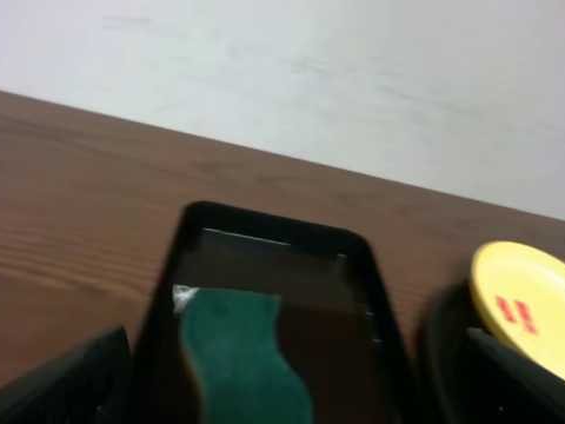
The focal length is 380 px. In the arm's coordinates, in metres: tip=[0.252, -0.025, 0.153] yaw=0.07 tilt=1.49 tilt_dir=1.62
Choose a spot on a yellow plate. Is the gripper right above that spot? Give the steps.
Yellow plate: pixel (556, 318)
Going straight down, the gripper lands: below the image
Gap right in the image ~ 0.332 m
Gap up in the image ~ 0.225 m
Image right, in the arm's axes = (cos(yaw), sin(yaw)) = (cos(0.07), sin(0.07)) = (0.998, 0.070)
Image up, in the arm's axes = (-sin(yaw), cos(yaw)) = (-0.070, 0.998)
Move = gap right * image right + gap up * image up = 0.332 * (0.998, 0.070) + 0.225 * (-0.070, 0.998) = (0.316, 0.248) m
New position = tip + move = (0.252, -0.025) + (0.316, 0.248) = (0.568, 0.223) m
Length of the move = sqrt(0.316**2 + 0.248**2) = 0.402 m
Lined up (within 0.02 m)? 0.402 >= 0.02, so no
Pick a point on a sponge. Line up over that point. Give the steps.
Sponge: pixel (238, 352)
Going straight down, the gripper lands: below the image
Gap right in the image ~ 0.000 m
Gap up in the image ~ 0.106 m
Image right, in the arm's axes = (cos(yaw), sin(yaw)) = (cos(0.07), sin(0.07)) = (0.998, 0.070)
Image up, in the arm's axes = (-sin(yaw), cos(yaw)) = (-0.070, 0.998)
Move = gap right * image right + gap up * image up = 0.000 * (0.998, 0.070) + 0.106 * (-0.070, 0.998) = (-0.007, 0.106) m
New position = tip + move = (0.252, -0.025) + (-0.007, 0.106) = (0.245, 0.081) m
Length of the move = sqrt((-0.007)**2 + 0.106**2) = 0.106 m
Already lined up (within 0.02 m)? 0.106 >= 0.02, so no
